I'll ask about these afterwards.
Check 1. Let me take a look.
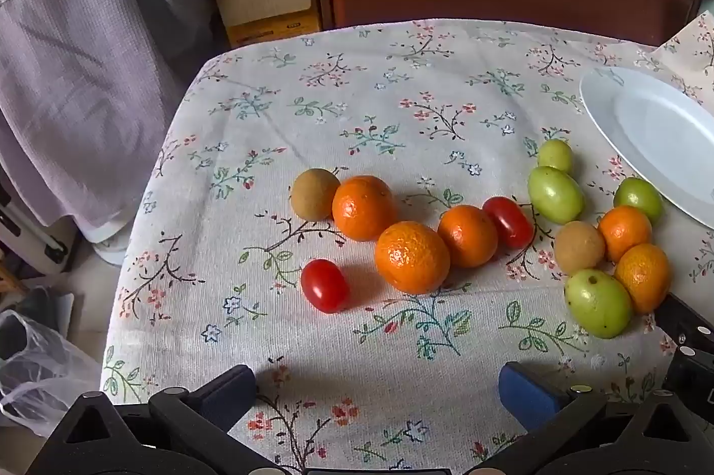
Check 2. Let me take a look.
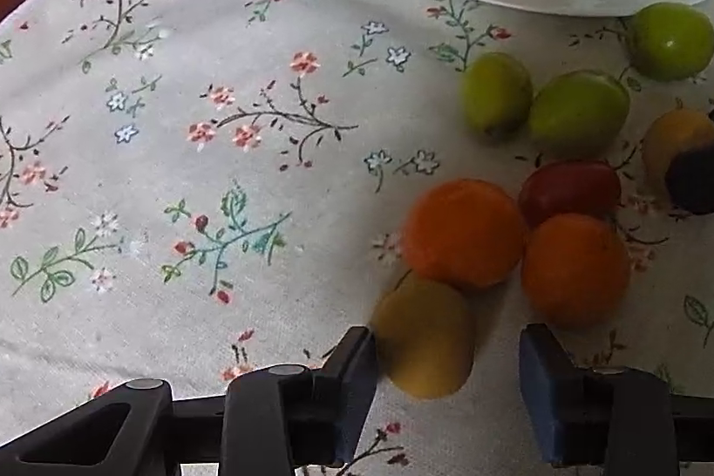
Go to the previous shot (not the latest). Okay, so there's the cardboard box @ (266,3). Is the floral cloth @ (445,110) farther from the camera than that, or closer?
closer
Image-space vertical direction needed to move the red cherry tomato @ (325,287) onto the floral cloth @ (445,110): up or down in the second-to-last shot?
up
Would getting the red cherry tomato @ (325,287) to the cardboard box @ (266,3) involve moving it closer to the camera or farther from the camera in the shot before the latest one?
farther
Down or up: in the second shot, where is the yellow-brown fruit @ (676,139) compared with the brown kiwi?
up
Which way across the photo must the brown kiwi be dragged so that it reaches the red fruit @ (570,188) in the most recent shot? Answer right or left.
right
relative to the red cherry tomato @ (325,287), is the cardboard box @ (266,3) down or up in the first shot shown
up
